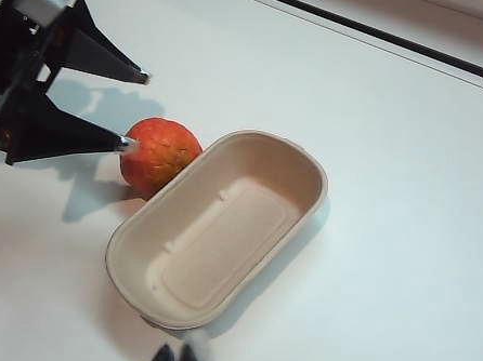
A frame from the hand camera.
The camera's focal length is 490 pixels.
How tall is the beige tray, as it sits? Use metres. 0.047 m
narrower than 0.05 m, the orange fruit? Nope
